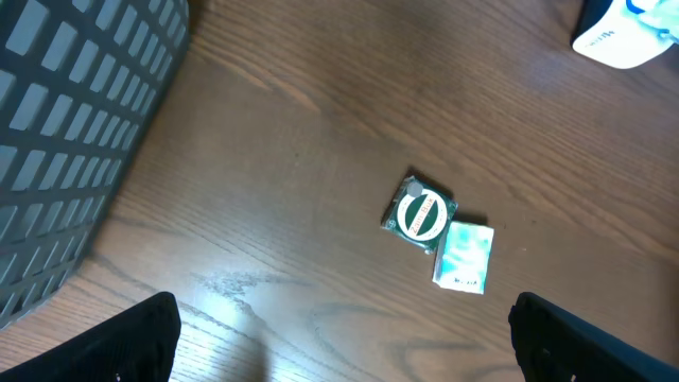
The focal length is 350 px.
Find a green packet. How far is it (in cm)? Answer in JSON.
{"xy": [460, 268], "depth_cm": 37.7}
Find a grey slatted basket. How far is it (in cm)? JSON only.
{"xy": [92, 52], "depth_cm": 21.0}
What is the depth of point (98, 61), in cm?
21.9
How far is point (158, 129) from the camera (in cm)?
36.9
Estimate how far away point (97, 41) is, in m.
0.209
